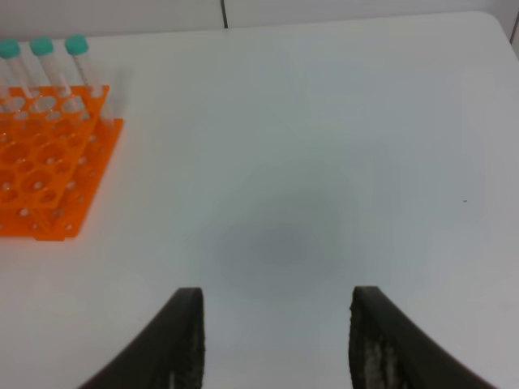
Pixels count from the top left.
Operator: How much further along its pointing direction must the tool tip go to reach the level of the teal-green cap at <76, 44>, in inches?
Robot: 15.5
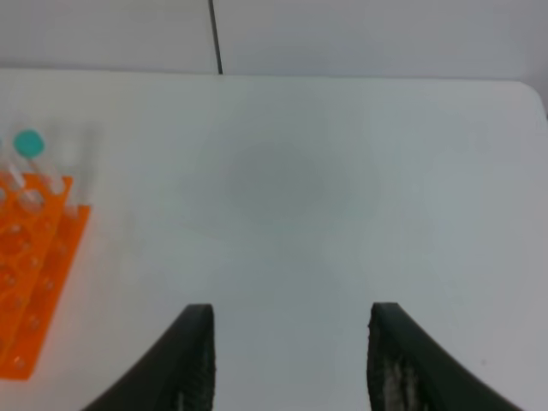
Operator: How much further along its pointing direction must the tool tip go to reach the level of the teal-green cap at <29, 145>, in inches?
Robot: 10.8
